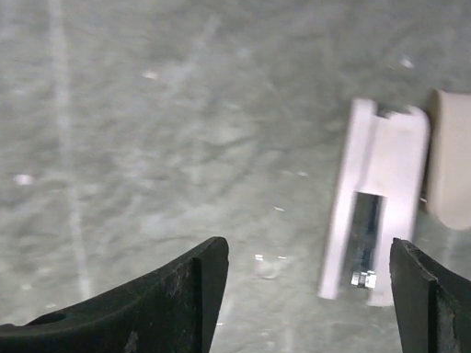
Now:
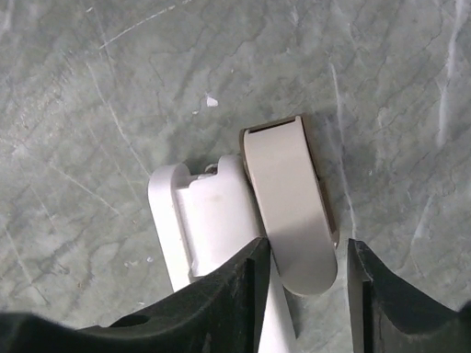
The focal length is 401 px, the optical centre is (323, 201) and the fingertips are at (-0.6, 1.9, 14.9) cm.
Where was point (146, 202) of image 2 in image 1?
[321, 125]
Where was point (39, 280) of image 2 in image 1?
[204, 163]
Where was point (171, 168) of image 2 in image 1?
[370, 101]
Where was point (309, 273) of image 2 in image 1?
[460, 212]
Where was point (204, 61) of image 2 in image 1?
[415, 30]
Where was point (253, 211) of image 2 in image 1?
[424, 151]
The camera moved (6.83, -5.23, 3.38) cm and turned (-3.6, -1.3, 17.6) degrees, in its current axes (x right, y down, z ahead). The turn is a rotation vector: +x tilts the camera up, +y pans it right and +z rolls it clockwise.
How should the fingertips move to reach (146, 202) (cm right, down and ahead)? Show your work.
In image 1: (321, 125)
Lens distortion: small
With the camera's turn undone = (321, 125) rotated by (3.6, 1.3, -17.6) degrees = (303, 102)
Parallax in x = 303 - 146 = 157 px
Pixels from centre = 303 - 323 = -20 px
Depth = (focal length × move right - pixels from centre × move ahead) / parallax = (401 × 6.83 - (-20) × 3.38) / 157 = (2738.83 - (-67.6)) / 157 = 2806.43 / 157 = 17.9 cm
Right of the camera = (x - centre x) × depth / focal length = (146 - 323) × 17.9 / 401 = -7.9 cm
Down from the camera = (y - centre y) × depth / focal length = (202 - 201) × 17.9 / 401 = 0.0 cm
Offset = (right, down, depth) - fingertips = (-7.9, 0.0, 17.9) - (-0.6, 1.9, 14.9) = (-7.3, -1.9, 3.0) cm
Between the fingers? no
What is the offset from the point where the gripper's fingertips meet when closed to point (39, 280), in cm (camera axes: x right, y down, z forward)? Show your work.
In image 1: (204, 163)
Lens distortion: small
With the camera's turn undone = (204, 163) rotated by (3.6, 1.3, -17.6) degrees = (203, 175)
Parallax in x = 203 - 39 = 164 px
Pixels from centre = 203 - 323 = -120 px
Depth = (focal length × move right - pixels from centre × move ahead) / parallax = (401 × 6.83 - (-120) × 3.38) / 164 = (2738.83 - (-405.6)) / 164 = 3144.43 / 164 = 19.2 cm
Right of the camera ≈ -13.8 cm
Down from the camera ≈ 3.9 cm
Offset = (right, down, depth) - fingertips = (-13.8, 3.9, 19.2) - (-0.6, 1.9, 14.9) = (-13.2, 2.0, 4.3) cm
Between the fingers? no
